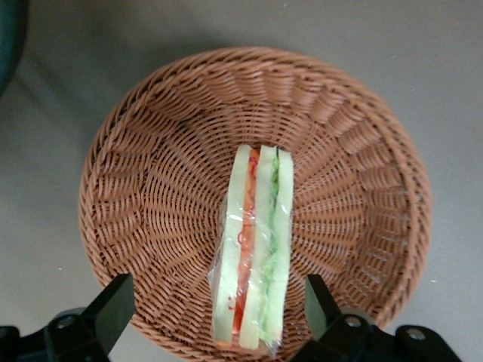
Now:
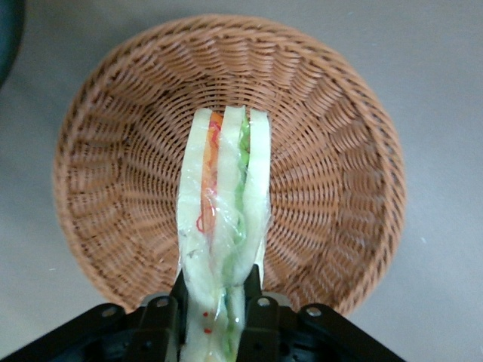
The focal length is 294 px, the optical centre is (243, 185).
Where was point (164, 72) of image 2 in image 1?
[205, 94]
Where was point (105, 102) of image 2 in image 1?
[143, 117]
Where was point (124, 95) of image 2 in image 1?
[162, 111]
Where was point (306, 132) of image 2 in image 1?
[336, 167]
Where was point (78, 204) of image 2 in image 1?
[101, 212]
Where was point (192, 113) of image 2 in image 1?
[225, 137]
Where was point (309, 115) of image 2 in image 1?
[340, 151]
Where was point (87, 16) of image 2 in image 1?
[131, 27]
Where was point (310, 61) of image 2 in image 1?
[354, 105]
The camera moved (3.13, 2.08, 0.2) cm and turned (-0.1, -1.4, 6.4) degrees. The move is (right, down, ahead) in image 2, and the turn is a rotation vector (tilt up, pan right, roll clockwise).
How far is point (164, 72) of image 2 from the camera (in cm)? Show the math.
Match in image 1: (205, 94)
Lens distortion: small
With the camera's turn undone = (205, 94) rotated by (0.1, 1.4, -6.4) degrees = (202, 98)
Shift in x = 202 - 164 = 38 px
Pixels from centre = 202 - 243 = -41 px
Depth = (focal length * move right - pixels from centre * move ahead) / shift = (294 * 3.13 - (-41) * 0.2) / 38 = (920.22 - (-8.2)) / 38 = 928.42 / 38 = 24.4 cm
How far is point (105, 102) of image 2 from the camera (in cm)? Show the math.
Match in image 1: (143, 117)
Lens distortion: small
With the camera's turn undone = (143, 117) rotated by (0.1, 1.4, -6.4) degrees = (144, 128)
Shift in x = 144 - 105 = 39 px
Pixels from centre = 144 - 243 = -99 px
Depth = (focal length * move right - pixels from centre * move ahead) / shift = (294 * 3.13 - (-99) * 0.2) / 39 = (920.22 - (-19.8)) / 39 = 940.02 / 39 = 24.1 cm
